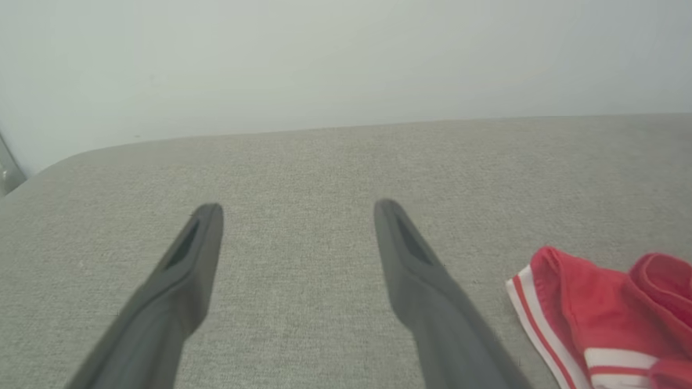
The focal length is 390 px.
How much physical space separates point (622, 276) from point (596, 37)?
1.781 feet

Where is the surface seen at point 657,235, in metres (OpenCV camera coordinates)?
(0.216, 0.029, 0.274)

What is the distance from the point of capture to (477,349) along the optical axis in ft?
0.214

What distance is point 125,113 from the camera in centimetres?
66.8

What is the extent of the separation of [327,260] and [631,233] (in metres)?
0.214

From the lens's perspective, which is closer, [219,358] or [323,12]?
[219,358]

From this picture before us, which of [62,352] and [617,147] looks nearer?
[62,352]

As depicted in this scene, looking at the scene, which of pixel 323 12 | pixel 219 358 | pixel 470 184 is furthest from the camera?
pixel 323 12

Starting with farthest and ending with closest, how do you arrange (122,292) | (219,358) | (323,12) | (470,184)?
(323,12), (470,184), (122,292), (219,358)

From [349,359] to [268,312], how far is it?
58 mm

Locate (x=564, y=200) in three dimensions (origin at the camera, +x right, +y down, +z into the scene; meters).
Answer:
(0.172, 0.005, 0.313)

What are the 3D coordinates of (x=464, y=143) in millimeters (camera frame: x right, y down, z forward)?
(125, -54, 412)

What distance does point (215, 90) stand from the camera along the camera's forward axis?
64.5cm

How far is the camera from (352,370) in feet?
0.672

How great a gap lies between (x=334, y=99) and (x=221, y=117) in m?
0.206

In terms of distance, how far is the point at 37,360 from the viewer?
8.36 inches

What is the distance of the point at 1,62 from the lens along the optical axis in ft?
2.001

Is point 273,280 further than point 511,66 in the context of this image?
No

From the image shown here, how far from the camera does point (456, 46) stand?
0.608 meters

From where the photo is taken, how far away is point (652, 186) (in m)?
0.324

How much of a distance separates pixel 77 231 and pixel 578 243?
1.305ft

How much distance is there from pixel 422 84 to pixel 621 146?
1.056 ft

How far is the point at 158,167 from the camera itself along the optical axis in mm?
409
